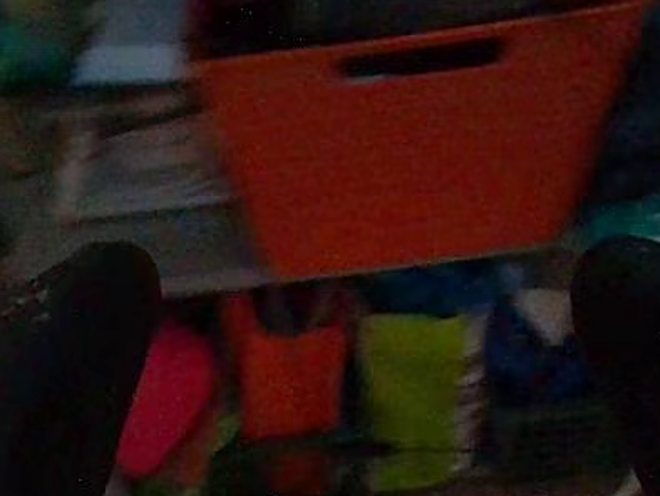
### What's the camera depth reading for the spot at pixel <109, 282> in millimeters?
85mm

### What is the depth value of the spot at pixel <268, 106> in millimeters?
377mm

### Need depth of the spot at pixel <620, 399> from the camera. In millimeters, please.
88mm

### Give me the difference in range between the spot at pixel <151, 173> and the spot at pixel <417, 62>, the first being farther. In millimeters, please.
187mm

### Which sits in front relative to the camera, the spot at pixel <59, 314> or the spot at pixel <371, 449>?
The spot at pixel <59, 314>

